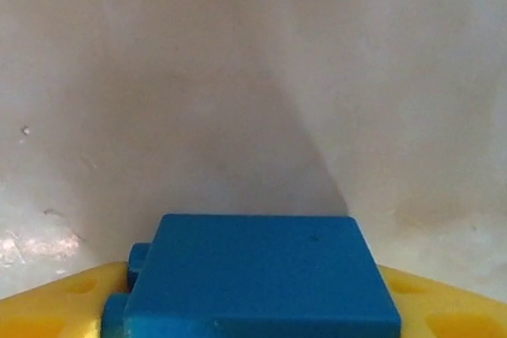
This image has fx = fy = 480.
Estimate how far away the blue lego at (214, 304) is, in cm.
7.3
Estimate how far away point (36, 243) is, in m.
0.10
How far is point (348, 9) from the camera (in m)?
0.09
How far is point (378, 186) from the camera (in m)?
0.09
